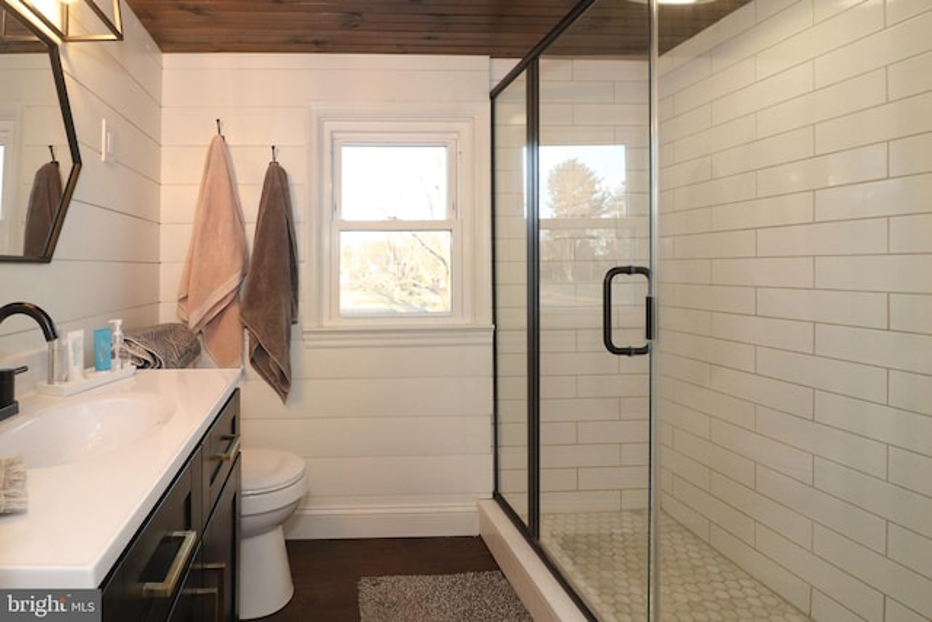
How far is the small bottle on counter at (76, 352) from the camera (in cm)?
142.2
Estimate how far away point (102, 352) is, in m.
1.545
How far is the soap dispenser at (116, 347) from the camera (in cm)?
161.8
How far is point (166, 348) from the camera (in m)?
1.934
